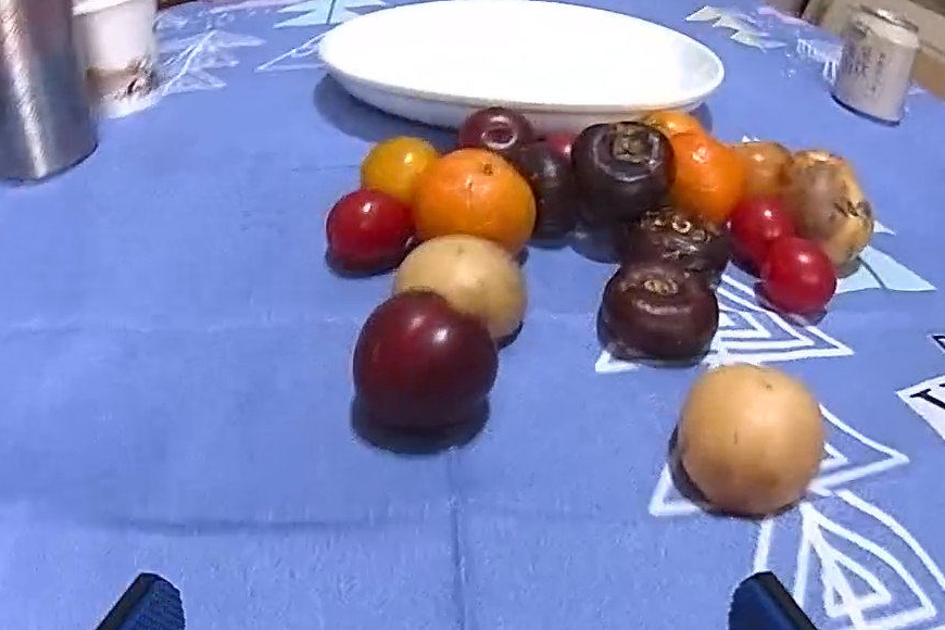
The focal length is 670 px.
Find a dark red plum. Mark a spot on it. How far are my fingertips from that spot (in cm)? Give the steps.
Where the fingertips would meet: at (453, 569), depth: about 13.1 cm
Dark red plum: at (425, 362), depth: about 17.6 cm
Forward = object depth - fingertip depth = 17.6 - 13.1 = 4.5 cm
Right of the fingertips: about -0.7 cm
Down from the fingertips: about -4.3 cm
Straight-line distance = sqrt(forward^2 + right^2 + down^2) = sqrt(4.5^2 + (-0.7)^2 + (-4.3)^2) = 6.3 cm
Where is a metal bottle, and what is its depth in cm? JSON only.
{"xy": [23, 7], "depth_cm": 25.9}
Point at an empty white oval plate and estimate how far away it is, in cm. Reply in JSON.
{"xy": [520, 61], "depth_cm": 43.0}
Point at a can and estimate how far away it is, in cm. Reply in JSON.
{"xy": [879, 63], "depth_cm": 40.0}
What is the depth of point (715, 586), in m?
0.158
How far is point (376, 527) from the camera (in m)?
0.170
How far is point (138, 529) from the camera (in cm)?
16.5
